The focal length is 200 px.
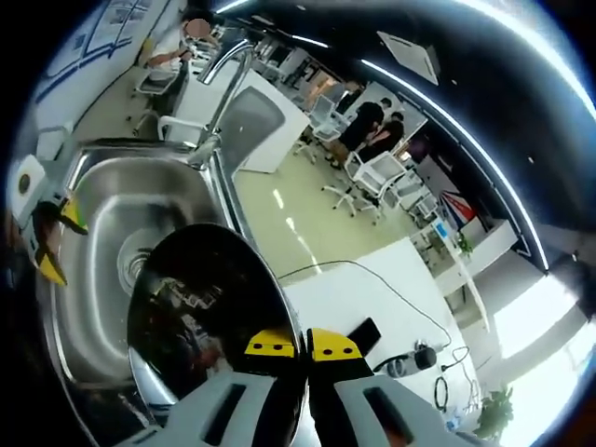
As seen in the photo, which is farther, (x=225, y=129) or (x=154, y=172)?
(x=225, y=129)

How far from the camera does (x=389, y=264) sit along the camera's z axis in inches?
30.51

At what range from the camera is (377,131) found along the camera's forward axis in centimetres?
256.6

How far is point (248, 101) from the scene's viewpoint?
2.573 feet

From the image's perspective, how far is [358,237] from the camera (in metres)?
2.456

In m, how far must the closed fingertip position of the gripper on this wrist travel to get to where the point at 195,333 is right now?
0.119

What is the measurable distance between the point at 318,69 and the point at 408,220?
4485 millimetres

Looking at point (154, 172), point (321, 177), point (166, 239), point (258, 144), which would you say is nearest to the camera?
point (166, 239)

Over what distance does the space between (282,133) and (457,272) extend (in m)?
3.176

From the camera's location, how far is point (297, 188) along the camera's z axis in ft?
7.554

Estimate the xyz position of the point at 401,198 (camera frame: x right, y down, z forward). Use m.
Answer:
(1.434, -0.467, 2.736)

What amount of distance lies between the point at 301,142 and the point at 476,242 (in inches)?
190.76

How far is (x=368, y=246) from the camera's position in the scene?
2.483m

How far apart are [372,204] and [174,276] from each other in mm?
3184

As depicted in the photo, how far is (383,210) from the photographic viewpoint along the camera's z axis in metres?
3.632

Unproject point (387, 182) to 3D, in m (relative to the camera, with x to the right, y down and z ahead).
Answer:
(1.001, -0.591, 2.266)

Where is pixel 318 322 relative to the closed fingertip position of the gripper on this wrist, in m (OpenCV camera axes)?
(0.014, 0.149, 0.271)

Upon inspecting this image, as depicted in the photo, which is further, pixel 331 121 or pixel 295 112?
pixel 331 121

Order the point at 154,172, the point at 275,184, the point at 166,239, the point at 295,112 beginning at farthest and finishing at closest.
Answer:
1. the point at 275,184
2. the point at 295,112
3. the point at 154,172
4. the point at 166,239

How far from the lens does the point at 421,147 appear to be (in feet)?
9.082

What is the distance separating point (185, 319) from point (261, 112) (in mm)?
841

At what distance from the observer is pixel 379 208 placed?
11.090 feet

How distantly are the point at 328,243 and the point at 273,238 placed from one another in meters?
0.637

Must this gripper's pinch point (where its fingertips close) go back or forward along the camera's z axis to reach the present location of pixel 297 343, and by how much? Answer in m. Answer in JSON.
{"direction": "back", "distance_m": 0.045}

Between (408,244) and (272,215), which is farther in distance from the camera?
(272,215)

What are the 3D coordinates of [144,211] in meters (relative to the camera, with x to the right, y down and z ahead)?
(-0.414, -0.045, 0.375)

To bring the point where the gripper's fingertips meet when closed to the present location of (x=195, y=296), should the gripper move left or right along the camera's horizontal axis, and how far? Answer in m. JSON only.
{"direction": "left", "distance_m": 0.115}
